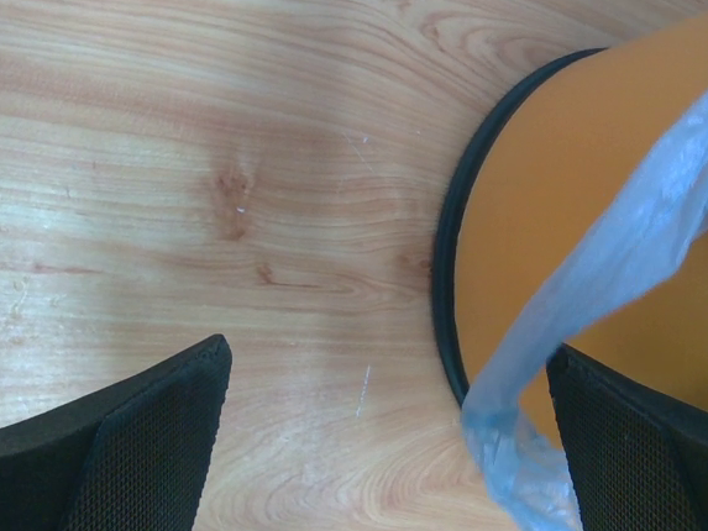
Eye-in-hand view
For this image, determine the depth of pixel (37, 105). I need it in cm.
About 18.2 cm
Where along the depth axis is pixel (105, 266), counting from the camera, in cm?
About 19.2 cm
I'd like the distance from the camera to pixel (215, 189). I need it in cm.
About 20.4 cm
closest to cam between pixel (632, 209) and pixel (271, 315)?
Pixel (632, 209)
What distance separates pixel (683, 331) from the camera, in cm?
About 14.5 cm
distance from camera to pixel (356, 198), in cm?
About 22.3 cm
